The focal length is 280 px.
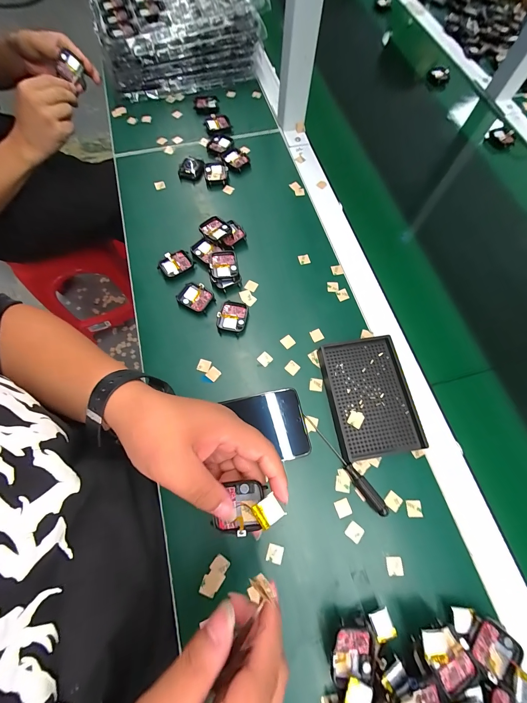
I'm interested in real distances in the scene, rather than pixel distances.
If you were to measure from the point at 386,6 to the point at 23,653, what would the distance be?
50.50 inches

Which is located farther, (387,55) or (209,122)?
(387,55)

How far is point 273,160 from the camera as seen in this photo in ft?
1.63

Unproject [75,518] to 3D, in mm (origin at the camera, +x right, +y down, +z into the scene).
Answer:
(-154, 137, 231)

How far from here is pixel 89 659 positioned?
0.20 m

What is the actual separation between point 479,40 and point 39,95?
923mm

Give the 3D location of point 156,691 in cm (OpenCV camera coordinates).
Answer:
(-6.4, 20.3, 16.8)

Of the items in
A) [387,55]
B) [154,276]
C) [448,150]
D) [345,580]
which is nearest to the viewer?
[345,580]

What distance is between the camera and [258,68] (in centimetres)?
55.2

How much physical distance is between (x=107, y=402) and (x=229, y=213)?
1.141 feet

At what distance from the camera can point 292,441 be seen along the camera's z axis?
314 millimetres

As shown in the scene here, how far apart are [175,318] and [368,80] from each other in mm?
1501

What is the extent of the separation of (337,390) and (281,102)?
0.51 meters

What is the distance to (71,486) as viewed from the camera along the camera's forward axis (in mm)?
216

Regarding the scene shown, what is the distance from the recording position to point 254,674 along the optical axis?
0.17 meters

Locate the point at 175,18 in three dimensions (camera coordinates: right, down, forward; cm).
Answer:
(-14.7, -55.7, 47.0)

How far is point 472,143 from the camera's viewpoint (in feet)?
2.08

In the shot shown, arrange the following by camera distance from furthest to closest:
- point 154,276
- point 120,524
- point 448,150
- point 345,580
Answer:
point 448,150, point 154,276, point 345,580, point 120,524

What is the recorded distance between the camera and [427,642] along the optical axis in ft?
0.78

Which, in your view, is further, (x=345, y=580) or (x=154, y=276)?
(x=154, y=276)

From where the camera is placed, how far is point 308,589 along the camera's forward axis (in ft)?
0.92

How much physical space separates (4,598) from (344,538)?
0.902ft

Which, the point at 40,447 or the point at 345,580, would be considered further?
the point at 345,580
